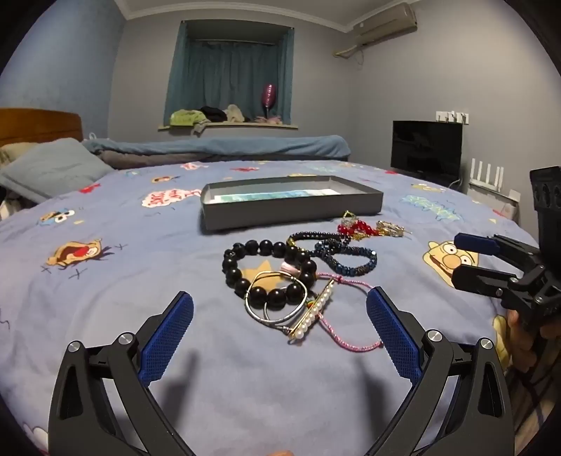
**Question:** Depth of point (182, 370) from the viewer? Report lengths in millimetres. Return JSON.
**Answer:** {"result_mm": 101}

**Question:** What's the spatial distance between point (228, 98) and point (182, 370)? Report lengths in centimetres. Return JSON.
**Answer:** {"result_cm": 314.4}

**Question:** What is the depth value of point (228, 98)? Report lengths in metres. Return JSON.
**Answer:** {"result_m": 2.506}

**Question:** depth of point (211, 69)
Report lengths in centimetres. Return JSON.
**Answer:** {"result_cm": 224.4}

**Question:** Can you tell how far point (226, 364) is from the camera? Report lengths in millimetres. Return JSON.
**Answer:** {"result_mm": 111}

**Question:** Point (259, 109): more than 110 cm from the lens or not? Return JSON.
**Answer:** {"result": true}

